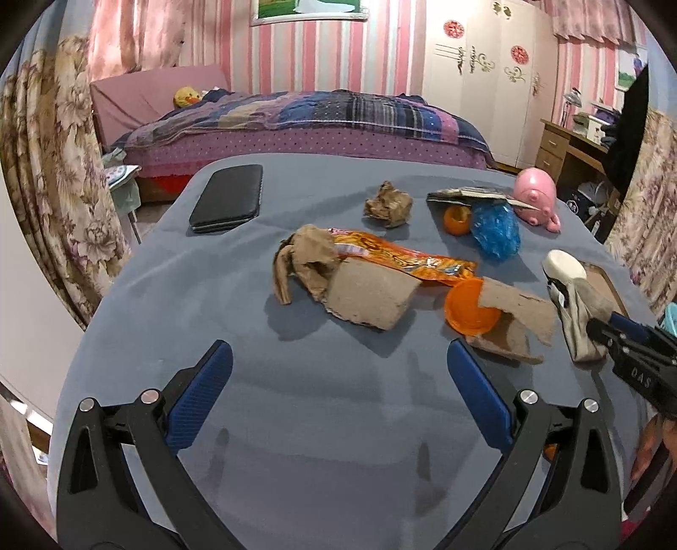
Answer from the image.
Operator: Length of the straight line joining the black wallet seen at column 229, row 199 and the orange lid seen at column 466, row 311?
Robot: ~27 cm.
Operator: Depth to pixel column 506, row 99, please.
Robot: ~179 cm.
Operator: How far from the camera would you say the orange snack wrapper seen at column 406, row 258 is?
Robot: ~22 cm.
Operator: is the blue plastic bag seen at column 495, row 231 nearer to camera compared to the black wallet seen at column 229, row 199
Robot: Yes.
